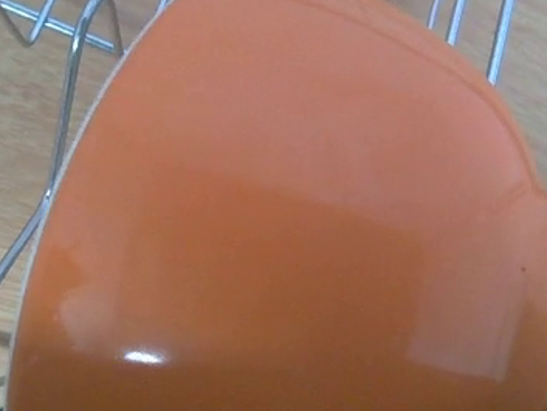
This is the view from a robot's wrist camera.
Question: please estimate depth for the orange bowl at pixel <285, 281>
Answer: 6.6 centimeters

Question: Is point <488, 19> further away from the camera than point <220, 112>?
Answer: Yes

Question: How far is the orange bowl at pixel <285, 281> to point <399, 272>?
Answer: 1.3 centimeters

